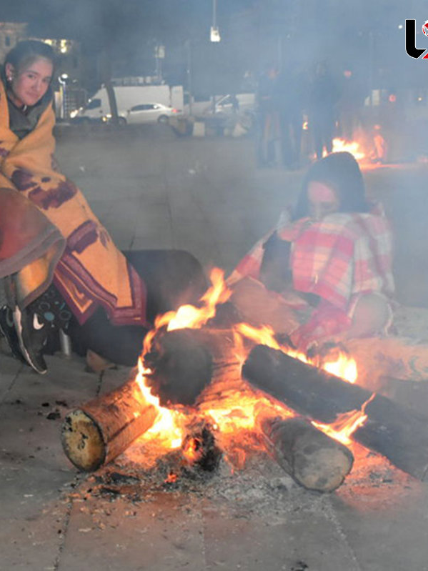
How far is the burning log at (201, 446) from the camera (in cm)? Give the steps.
Opposite edges: (203, 419), (203, 471)
Real size ≈ 17.3 cm
Size in pixels = 471 − 419 = 52 px
Focal length ≈ 820 px
Depth = focal length × real size / size in pixels = 820 × 17.3 / 52 = 272.8 cm
